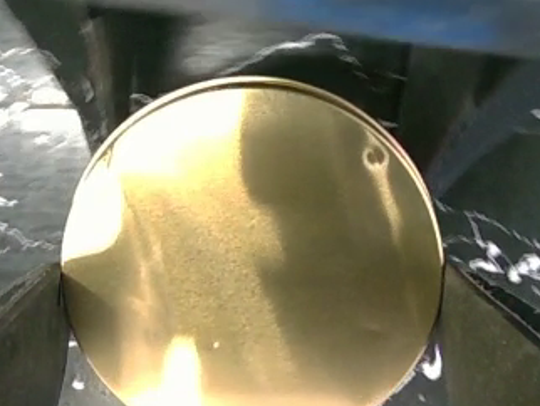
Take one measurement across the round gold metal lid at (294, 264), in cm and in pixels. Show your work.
Real span ≈ 8.1 cm
Endpoints: (62, 264), (441, 264)
Span in the image = 441 - 62 = 379 px
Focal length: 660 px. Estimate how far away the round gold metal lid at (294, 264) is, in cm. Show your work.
Distance = focal length · real span / span in the image = 660 · 8.1 / 379 = 14.1 cm
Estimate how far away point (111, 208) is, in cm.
13.7
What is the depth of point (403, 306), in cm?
14.1
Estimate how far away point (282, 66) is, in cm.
19.6
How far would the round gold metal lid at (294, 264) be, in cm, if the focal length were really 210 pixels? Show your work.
Distance = focal length · real span / span in the image = 210 · 8.1 / 379 = 4.5 cm
